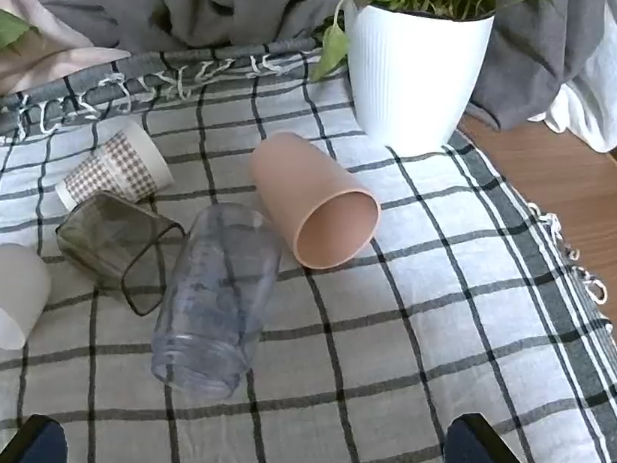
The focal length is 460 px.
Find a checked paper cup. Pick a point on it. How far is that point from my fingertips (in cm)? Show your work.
Where the fingertips would meet: at (258, 412), depth ~ 12.9 cm
Checked paper cup: at (115, 168), depth ~ 38.1 cm
Ahead = object depth - fingertip depth = 38.1 - 12.9 = 25.2 cm
Right of the fingertips ~ -12.2 cm
Down from the fingertips ~ -13.8 cm
Straight-line distance = sqrt(ahead**2 + right**2 + down**2) = sqrt(25.2**2 + (-12.2)**2 + (-13.8)**2) = 31.2 cm
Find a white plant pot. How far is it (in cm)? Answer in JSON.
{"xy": [417, 78], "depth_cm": 36.2}
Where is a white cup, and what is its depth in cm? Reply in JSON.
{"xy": [4, 296], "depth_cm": 30.5}
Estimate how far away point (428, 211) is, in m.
0.39
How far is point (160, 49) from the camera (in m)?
0.51
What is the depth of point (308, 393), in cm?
30.8
